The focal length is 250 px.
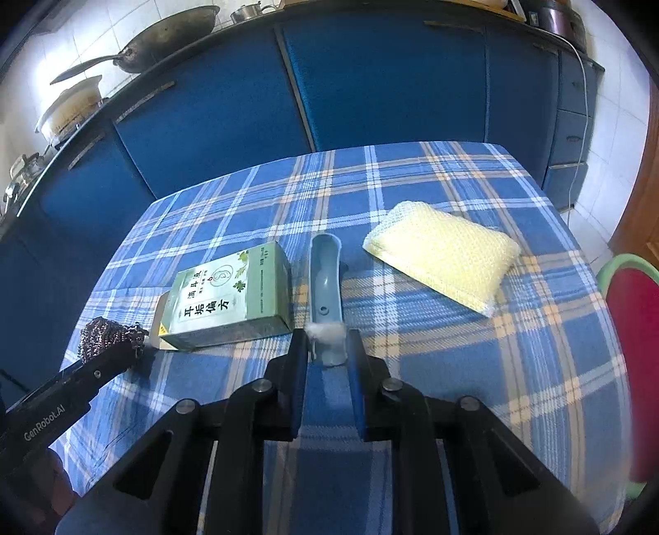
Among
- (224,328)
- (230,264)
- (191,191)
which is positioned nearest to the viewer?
(224,328)

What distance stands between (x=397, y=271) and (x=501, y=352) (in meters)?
0.080

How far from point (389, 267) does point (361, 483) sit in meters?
0.124

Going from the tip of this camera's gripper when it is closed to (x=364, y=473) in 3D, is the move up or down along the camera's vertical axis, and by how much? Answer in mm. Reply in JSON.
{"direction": "down", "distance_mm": 54}

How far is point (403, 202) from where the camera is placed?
0.517 feet

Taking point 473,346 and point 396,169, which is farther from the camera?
point 396,169

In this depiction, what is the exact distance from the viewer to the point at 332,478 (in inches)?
3.44

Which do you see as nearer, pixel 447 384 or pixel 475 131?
pixel 447 384

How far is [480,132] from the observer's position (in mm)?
502

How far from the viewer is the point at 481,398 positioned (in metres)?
0.093

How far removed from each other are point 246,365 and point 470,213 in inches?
7.49

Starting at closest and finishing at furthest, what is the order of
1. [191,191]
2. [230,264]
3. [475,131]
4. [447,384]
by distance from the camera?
[447,384], [230,264], [191,191], [475,131]

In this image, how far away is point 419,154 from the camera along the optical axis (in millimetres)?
243

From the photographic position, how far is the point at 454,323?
0.122 meters

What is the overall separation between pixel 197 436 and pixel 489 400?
0.397 feet

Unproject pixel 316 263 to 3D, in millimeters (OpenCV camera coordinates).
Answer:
(-6, -5, 144)

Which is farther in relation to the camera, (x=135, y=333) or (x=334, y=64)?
(x=334, y=64)

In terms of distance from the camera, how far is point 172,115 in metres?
0.355

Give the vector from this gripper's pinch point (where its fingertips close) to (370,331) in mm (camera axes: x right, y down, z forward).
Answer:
(23, -5, 3)

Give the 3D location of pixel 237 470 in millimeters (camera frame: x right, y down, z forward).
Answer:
(-20, 45, 41)

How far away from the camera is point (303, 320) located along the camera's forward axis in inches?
5.81

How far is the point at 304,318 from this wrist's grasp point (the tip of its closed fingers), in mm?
25

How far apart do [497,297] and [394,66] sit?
49.7 cm

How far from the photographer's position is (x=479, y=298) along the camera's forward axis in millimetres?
112

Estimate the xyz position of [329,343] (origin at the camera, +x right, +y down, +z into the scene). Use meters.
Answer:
(0.001, 0.035, 0.120)

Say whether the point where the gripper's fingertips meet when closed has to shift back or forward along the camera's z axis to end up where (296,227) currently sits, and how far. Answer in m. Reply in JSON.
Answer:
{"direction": "forward", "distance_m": 0.077}

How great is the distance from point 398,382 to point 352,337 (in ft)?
0.124
